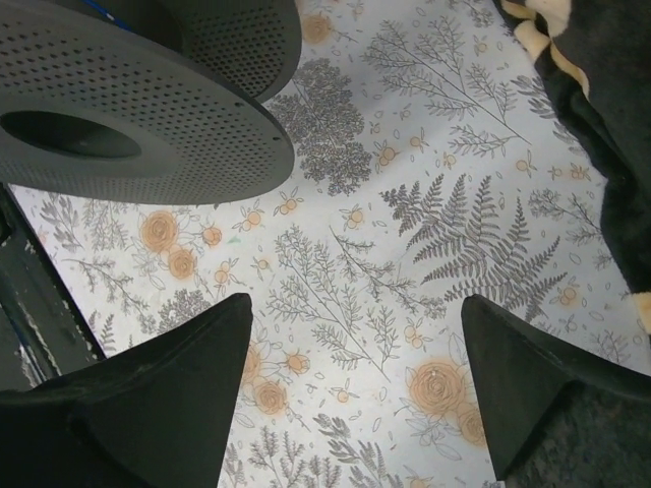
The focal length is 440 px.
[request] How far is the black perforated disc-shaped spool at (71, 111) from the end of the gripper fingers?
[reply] Around 0.13 m
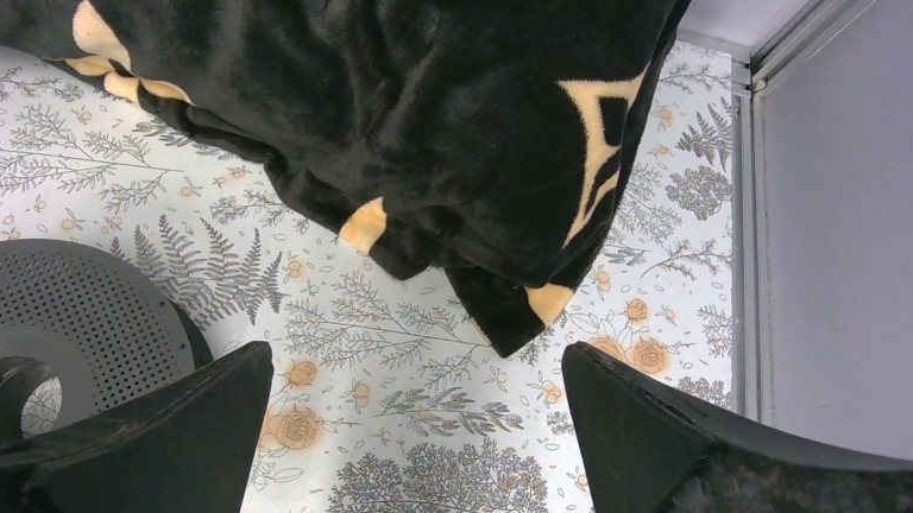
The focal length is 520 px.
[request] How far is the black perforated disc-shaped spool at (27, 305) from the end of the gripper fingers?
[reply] Around 0.27 m
